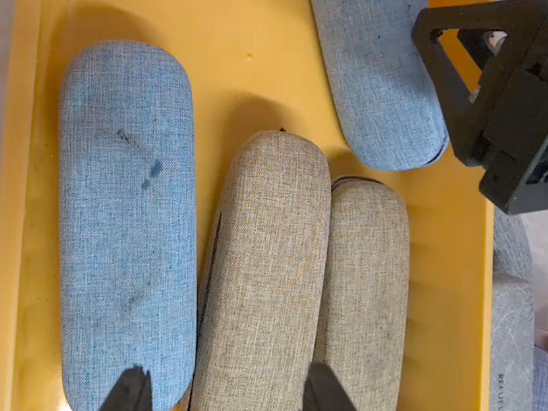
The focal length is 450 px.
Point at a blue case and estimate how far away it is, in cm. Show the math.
Position in the image: (127, 168)
Endpoints: (59, 232), (195, 230)
Apparent size = √((195 − 59)² + (232 − 230)²) = 136 px
Real size ≈ 5.7 cm
Depth = focal length × real size ÷ apparent size = 450 × 5.7 ÷ 136 = 18.9 cm
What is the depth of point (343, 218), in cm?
24.7
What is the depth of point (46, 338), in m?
0.204
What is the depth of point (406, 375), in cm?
27.3
